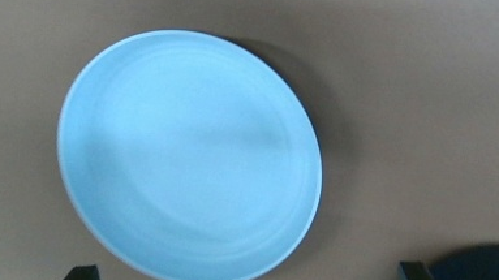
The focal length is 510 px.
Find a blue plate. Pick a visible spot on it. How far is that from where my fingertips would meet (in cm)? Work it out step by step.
Where the fingertips would meet: pixel (250, 272), depth: about 16.4 cm
Blue plate: pixel (189, 153), depth: about 38.3 cm
Ahead = object depth - fingertip depth = 38.3 - 16.4 = 21.9 cm
Right of the fingertips: about -6.0 cm
Down from the fingertips: about -1.1 cm
Distance = sqrt(ahead^2 + right^2 + down^2) = sqrt(21.9^2 + (-6.0)^2 + (-1.1)^2) = 22.7 cm
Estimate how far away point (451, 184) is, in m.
0.348
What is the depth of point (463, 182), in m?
0.347
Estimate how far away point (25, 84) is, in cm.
40.3
